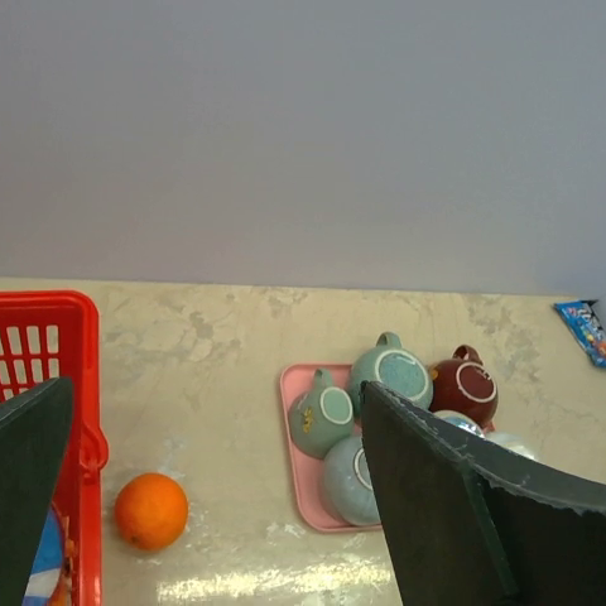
> Which direction, right or left, would the orange at (153, 504) need to go to end up on the other side of the mug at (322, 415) as seen by the camera?
right
> Would the orange at (153, 504) be right of centre in a horizontally flipped copy of this image?
yes
